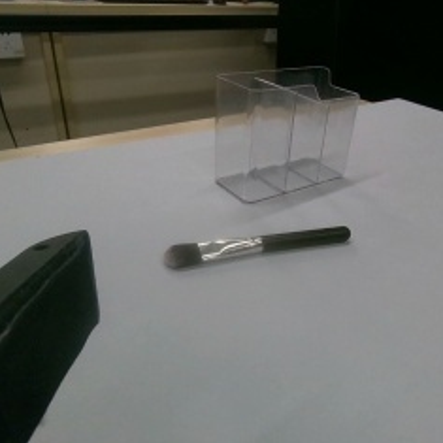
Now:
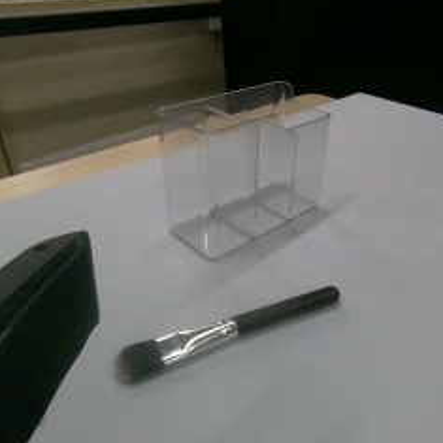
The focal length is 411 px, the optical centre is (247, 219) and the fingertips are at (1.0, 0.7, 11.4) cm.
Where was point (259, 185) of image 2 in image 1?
[292, 156]
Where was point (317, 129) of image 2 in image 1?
[347, 106]
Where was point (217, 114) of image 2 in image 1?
[265, 83]
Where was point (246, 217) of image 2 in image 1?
[279, 178]
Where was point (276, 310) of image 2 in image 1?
[295, 236]
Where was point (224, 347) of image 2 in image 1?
[249, 257]
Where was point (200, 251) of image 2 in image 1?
[239, 196]
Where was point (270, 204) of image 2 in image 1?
[301, 171]
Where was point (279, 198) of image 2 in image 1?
[310, 168]
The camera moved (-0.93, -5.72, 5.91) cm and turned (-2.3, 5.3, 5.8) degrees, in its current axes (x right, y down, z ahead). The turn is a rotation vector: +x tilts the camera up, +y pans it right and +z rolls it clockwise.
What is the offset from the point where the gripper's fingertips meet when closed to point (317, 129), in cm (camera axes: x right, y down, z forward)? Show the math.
Match in image 1: (347, 106)
Lens distortion: small
Corrected for the turn = (347, 106) rotated by (2.3, -5.3, -5.8) degrees = (296, 82)
Shift in y = 82 - 129 = -47 px
Pixels from centre = 82 - 219 = -137 px
Depth = (focal length * move down - pixels from centre * move ahead) / shift = (411 * (-5.72) - (-137) * 5.91) / (-47) = (-2350.92 - (-809.67)) / (-47) = -1541.25 / (-47) = 32.8 cm
Right of the camera = (x - centre x) * depth / focal length = (317 - 247) * 32.8 / 411 = 5.6 cm
Down from the camera = (y - centre y) * depth / focal length = (129 - 219) * 32.8 / 411 = -7.2 cm
Offset = (right, down, depth) - fingertips = (5.6, -7.2, 32.8) - (1.0, 0.7, 11.4) = (4.6, -7.9, 21.4) cm
Between the fingers? no
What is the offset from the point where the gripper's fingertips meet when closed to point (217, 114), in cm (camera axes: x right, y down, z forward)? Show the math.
Match in image 1: (265, 83)
Lens distortion: small
Corrected for the turn = (265, 83) rotated by (2.3, -5.3, -5.8) degrees = (212, 65)
Shift in y = 65 - 114 = -49 px
Pixels from centre = 65 - 219 = -154 px
Depth = (focal length * move down - pixels from centre * move ahead) / shift = (411 * (-5.72) - (-154) * 5.91) / (-49) = (-2350.92 - (-910.14)) / (-49) = -1440.78 / (-49) = 29.4 cm
Right of the camera = (x - centre x) * depth / focal length = (217 - 247) * 29.4 / 411 = -2.1 cm
Down from the camera = (y - centre y) * depth / focal length = (114 - 219) * 29.4 / 411 = -7.5 cm
Offset = (right, down, depth) - fingertips = (-2.1, -7.5, 29.4) - (1.0, 0.7, 11.4) = (-3.1, -8.2, 18.0) cm
Between the fingers? no
